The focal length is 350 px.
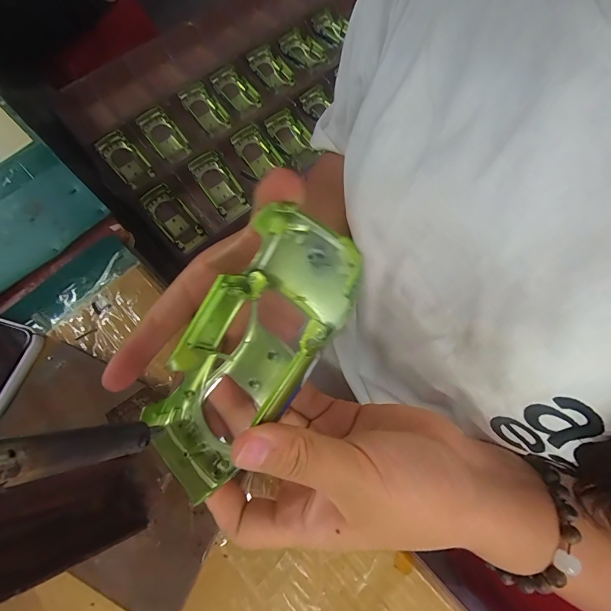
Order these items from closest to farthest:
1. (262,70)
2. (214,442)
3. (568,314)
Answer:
(568,314)
(214,442)
(262,70)

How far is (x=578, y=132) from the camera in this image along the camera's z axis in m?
0.138

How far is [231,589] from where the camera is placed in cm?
18.8

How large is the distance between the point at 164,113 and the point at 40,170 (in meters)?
0.365

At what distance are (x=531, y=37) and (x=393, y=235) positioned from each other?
104 millimetres

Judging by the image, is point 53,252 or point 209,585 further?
point 53,252

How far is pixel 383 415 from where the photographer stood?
0.185 meters

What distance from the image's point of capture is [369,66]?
0.246 metres

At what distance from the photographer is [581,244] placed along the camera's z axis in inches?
5.65

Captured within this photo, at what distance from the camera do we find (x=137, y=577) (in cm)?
18.0

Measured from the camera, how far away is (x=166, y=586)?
0.587ft

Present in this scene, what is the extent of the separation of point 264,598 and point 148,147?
0.663m

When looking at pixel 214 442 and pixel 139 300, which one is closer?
pixel 214 442

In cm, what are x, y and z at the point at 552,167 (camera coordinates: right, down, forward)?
(10.5, -5.9, 14.7)

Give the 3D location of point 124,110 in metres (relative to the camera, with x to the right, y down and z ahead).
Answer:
(-0.387, -0.417, 0.738)

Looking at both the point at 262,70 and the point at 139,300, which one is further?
the point at 262,70

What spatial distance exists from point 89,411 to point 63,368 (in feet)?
0.120

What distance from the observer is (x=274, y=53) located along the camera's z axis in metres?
0.667

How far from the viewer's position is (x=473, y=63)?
0.545 feet

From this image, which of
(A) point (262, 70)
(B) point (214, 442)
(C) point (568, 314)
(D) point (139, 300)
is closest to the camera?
(C) point (568, 314)

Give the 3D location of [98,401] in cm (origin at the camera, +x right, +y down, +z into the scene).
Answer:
(-13.0, 6.0, 21.7)

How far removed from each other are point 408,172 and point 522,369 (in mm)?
120

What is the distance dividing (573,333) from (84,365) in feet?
0.896
